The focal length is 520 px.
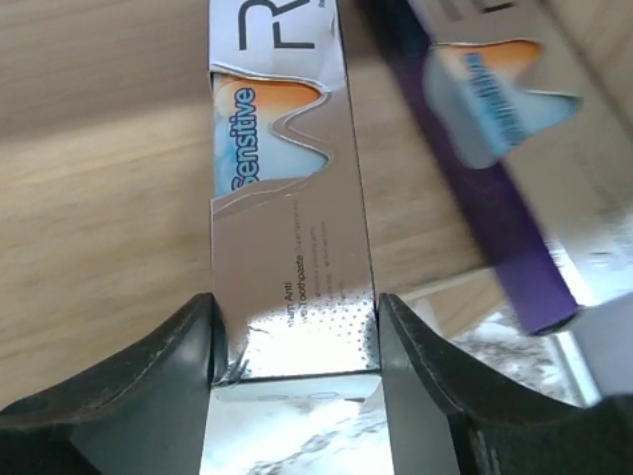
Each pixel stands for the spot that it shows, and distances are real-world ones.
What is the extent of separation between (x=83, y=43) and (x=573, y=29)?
0.651ft

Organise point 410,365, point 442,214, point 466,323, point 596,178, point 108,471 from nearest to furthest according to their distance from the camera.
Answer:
point 108,471
point 410,365
point 596,178
point 442,214
point 466,323

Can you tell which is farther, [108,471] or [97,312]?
[97,312]

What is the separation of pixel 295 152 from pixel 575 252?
0.090 m

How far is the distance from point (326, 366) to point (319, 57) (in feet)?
0.326

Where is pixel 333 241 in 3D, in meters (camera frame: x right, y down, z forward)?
(0.005, 0.001, 0.147)

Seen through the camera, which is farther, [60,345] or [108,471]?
[60,345]

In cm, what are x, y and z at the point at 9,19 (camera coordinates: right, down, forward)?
(-13.5, -9.6, 22.9)

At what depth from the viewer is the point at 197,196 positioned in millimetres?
201

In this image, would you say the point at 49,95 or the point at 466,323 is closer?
the point at 49,95

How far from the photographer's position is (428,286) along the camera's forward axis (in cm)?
19.4

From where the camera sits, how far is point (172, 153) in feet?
0.680

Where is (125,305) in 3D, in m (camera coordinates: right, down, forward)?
(-0.067, 0.024, 0.184)

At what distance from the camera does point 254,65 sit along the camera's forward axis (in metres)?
0.170

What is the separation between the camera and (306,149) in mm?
158

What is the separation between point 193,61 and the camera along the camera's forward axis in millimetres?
225

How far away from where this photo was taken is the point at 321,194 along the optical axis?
152 millimetres

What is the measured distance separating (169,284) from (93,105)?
8.5 cm

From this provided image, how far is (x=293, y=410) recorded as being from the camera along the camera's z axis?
377 mm

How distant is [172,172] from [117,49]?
67 millimetres

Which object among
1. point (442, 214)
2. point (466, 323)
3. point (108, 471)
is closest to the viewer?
point (108, 471)

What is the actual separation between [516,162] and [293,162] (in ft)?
0.239

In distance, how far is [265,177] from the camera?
15.5cm
